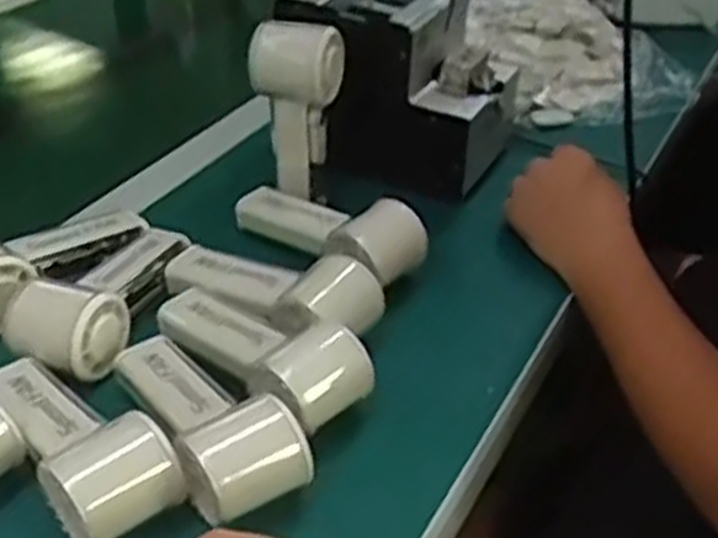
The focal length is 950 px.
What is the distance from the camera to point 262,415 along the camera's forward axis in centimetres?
51.4

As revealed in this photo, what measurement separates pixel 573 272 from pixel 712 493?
0.19 m

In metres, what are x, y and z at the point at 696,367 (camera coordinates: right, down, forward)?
(0.216, 0.063, 0.601)

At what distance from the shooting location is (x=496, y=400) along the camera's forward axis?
61.2 cm

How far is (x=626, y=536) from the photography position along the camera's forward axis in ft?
2.50

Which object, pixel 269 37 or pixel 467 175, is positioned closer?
pixel 269 37

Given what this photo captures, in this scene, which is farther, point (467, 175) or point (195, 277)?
point (467, 175)

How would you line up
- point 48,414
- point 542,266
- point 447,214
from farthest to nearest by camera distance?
point 447,214 → point 542,266 → point 48,414

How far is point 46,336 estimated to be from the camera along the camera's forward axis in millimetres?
601

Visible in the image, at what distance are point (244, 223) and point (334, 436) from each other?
21.0cm

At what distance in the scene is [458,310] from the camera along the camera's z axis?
70.1cm

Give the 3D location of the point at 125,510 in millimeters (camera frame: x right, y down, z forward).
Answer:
(-120, 124, 489)

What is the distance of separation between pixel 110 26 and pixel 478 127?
2.744 feet

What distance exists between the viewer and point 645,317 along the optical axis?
2.085ft

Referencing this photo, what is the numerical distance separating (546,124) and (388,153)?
0.729 feet

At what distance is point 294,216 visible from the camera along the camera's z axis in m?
0.72

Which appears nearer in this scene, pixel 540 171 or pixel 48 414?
pixel 48 414

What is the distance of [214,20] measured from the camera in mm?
1559

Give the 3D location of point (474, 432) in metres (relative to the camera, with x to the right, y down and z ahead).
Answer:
(0.074, 0.105, 0.606)

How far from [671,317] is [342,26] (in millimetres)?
335

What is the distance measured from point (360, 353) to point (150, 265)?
0.19 m

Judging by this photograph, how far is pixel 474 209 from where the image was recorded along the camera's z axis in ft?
2.63

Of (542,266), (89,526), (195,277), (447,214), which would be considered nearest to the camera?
(89,526)
